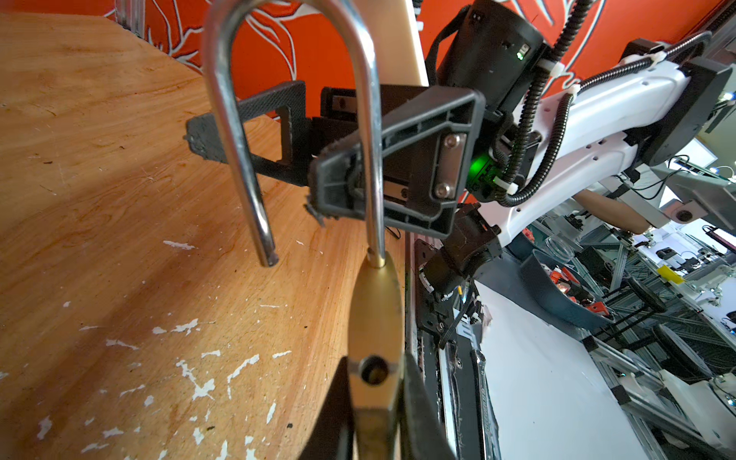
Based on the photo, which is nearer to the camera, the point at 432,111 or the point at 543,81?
the point at 432,111

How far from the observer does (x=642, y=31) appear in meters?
0.494

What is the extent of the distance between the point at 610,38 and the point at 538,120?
0.460 m

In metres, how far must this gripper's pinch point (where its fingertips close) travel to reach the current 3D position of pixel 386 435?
0.033

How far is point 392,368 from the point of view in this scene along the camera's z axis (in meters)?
0.065

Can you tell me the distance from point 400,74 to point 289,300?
0.255 metres

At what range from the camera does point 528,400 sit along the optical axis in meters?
0.397

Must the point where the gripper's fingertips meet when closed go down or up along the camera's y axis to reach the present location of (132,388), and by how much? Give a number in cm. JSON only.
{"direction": "down", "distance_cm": 6.6}

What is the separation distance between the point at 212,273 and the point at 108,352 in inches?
3.77

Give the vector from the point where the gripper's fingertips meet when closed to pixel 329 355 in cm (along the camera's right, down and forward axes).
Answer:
(-4.8, 8.8, 19.0)

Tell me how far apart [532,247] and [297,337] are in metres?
0.715

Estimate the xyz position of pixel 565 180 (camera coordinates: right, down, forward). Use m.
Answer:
(0.242, -0.048, 0.327)

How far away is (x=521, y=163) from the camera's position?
23.7 cm

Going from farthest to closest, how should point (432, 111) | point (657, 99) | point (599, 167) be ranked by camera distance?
point (599, 167)
point (657, 99)
point (432, 111)

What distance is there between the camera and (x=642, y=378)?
2.028 ft

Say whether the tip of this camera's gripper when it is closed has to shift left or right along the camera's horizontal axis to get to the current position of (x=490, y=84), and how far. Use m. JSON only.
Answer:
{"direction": "right", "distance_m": 0.085}

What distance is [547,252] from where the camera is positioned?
76.1 centimetres

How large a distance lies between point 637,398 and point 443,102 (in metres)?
0.772

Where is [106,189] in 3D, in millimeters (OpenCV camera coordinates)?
(-294, -33, 282)

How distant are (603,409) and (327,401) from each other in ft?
2.176

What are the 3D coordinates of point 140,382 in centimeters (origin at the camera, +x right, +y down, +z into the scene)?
(-17.8, 11.5, 19.7)

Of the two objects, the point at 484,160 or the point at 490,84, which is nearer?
the point at 490,84

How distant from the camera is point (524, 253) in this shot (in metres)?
0.755

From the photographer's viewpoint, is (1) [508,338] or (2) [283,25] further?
(2) [283,25]

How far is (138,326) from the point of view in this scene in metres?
0.218

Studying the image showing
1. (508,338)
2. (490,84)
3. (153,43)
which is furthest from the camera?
(153,43)

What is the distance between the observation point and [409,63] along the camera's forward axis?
14.6cm
